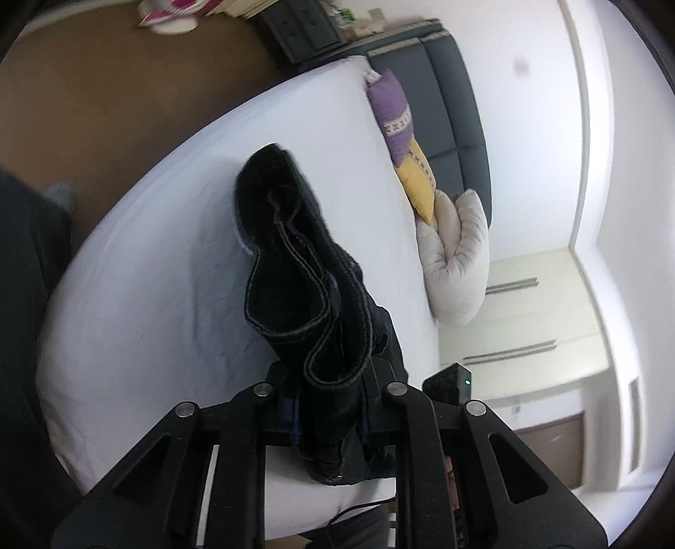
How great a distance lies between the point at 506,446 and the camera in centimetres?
5.1

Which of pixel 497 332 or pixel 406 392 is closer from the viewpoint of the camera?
pixel 406 392

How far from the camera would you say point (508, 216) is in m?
2.094

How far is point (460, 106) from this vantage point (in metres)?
1.408

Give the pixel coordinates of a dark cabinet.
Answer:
[304,33]

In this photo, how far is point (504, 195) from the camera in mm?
1946

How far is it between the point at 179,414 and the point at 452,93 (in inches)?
81.83

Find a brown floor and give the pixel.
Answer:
[105, 85]

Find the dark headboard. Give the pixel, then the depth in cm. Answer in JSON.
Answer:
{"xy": [456, 105], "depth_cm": 141.6}

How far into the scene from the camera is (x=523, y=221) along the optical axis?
2.078m

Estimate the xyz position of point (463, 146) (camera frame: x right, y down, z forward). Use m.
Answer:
(1.030, -1.017, 1.637)

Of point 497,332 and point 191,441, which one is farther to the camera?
point 497,332

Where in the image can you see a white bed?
(160,262)

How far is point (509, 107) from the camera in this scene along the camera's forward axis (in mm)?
1341

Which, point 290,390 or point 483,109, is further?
point 483,109

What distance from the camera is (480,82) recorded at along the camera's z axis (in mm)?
1282

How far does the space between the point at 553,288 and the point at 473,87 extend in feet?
8.056

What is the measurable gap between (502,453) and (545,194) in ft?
9.143

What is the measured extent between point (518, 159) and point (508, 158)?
3.98 inches

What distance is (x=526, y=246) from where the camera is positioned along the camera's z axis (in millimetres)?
2297

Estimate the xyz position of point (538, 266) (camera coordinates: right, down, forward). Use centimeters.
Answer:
(254.0, -14.5, 243.9)
